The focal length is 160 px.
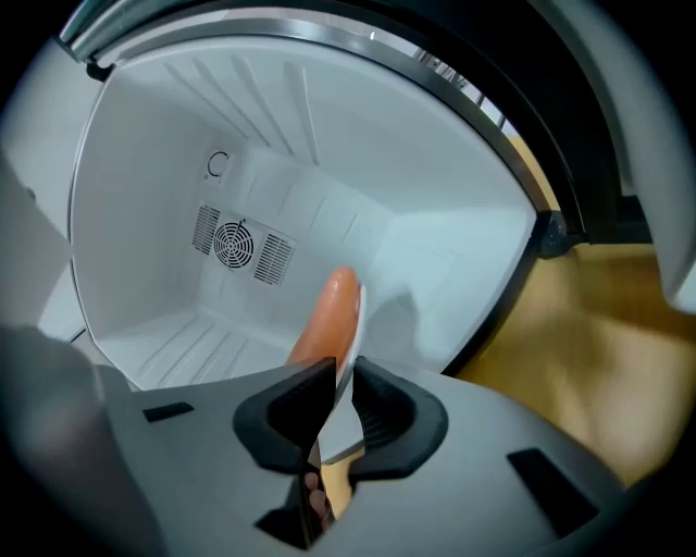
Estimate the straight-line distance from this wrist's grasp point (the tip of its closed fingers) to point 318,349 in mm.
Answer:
23

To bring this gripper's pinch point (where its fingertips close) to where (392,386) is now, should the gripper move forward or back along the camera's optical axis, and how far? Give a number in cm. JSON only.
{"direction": "back", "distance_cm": 3.8}

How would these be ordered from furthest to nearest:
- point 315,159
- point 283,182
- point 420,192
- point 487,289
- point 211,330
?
point 211,330 → point 283,182 → point 315,159 → point 420,192 → point 487,289

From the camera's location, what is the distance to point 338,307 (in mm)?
129

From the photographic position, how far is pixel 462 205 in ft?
0.407

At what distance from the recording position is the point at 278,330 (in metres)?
0.323

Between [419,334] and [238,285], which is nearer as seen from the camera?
[419,334]

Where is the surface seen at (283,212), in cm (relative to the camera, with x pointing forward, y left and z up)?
(25.3, 10.5, 10.6)

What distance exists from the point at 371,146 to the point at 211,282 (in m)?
0.358

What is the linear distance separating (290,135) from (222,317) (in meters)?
0.359

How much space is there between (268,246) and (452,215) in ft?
0.904

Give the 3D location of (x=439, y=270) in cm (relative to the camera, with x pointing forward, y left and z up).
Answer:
(13.7, -8.5, 0.5)

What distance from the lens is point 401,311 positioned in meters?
0.165

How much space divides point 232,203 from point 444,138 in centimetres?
30.9

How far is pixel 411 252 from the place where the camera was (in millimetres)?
193

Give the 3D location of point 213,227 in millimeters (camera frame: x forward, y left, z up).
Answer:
(246, 244, 88)

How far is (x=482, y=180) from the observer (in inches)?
3.18

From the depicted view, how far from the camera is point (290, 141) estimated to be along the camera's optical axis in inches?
6.27

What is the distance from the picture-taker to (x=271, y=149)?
206 mm

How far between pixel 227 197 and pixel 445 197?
32.3 centimetres

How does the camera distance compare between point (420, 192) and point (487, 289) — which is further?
point (420, 192)

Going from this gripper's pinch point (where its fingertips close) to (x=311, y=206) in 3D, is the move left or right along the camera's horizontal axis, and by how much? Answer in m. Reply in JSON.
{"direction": "left", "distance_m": 0.050}

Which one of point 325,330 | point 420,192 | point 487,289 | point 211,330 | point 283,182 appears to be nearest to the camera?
point 487,289

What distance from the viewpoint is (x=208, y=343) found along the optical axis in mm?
240

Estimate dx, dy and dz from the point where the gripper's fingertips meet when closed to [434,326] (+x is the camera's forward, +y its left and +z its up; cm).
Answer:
(1.2, -7.7, 1.2)

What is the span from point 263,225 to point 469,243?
0.287m

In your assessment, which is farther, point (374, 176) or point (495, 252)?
point (374, 176)
